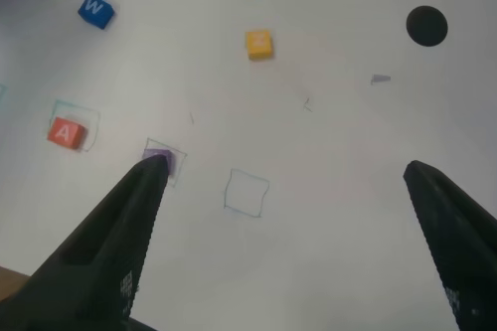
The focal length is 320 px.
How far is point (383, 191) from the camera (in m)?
0.414
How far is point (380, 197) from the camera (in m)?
0.413
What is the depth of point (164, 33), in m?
0.414
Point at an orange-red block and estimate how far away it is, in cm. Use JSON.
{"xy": [66, 134], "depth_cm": 37.9}
